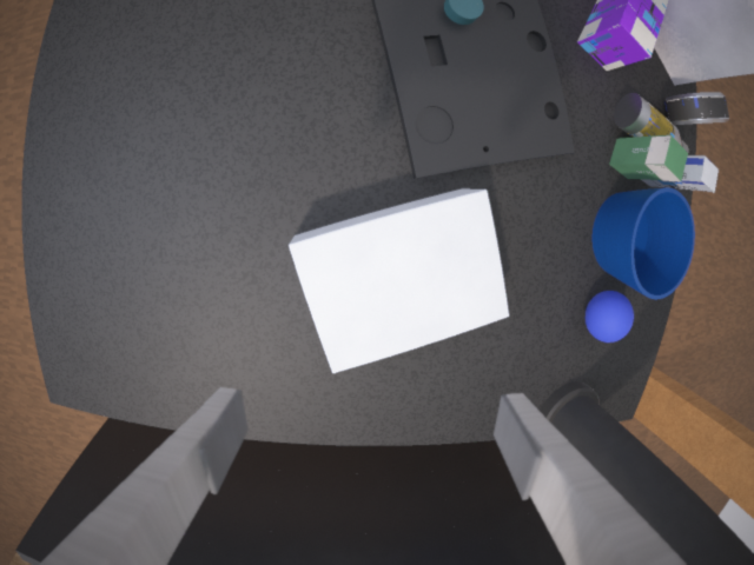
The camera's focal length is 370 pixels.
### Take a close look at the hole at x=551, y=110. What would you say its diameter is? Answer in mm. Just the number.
18

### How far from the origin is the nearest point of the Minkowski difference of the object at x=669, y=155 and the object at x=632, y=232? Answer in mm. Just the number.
8

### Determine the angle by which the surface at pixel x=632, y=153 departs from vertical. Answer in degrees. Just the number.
0

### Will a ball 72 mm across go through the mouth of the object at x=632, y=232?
yes

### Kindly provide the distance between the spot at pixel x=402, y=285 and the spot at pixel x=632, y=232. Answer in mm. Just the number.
222

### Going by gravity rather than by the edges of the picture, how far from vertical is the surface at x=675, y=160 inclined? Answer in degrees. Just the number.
90

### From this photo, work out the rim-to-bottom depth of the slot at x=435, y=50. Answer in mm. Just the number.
9

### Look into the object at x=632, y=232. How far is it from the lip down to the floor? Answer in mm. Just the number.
65

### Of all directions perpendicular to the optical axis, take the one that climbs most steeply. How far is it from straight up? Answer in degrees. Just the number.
73

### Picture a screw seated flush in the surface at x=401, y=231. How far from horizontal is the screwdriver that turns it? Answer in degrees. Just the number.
90

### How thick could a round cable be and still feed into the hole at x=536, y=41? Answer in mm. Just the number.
23

